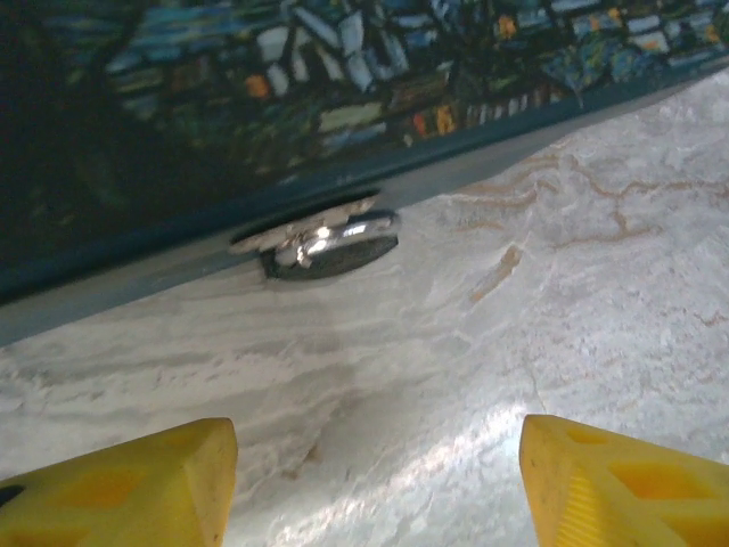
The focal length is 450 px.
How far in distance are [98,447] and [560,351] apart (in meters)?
0.137

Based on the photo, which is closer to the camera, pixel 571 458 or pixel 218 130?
pixel 218 130

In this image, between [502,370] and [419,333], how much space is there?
1.19 inches

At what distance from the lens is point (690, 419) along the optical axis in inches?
6.14

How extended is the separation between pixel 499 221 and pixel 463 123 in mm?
88

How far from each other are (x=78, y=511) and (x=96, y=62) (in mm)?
57

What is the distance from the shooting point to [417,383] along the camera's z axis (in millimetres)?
133

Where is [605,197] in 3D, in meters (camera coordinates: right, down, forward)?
(0.084, -0.026, 0.153)

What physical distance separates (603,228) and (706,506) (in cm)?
10.9

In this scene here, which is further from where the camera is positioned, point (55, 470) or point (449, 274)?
point (449, 274)

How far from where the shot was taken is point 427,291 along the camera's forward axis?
13.5 cm

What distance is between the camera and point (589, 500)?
2.58 inches

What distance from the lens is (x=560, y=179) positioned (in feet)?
0.491

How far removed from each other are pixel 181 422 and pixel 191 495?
48 mm

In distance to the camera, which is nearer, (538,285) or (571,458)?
(571,458)

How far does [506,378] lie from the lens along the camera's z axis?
140mm

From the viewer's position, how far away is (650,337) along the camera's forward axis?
0.505ft

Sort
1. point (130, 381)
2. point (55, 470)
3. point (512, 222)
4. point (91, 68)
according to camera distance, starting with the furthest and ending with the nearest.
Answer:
point (512, 222)
point (130, 381)
point (55, 470)
point (91, 68)

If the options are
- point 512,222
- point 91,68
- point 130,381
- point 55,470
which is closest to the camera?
point 91,68

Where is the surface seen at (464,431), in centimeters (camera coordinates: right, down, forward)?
(3.1, 4.8, 13.5)

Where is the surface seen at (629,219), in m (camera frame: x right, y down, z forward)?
(0.093, -0.019, 0.155)

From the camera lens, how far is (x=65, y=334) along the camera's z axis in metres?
0.112

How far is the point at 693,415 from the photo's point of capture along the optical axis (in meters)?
0.156
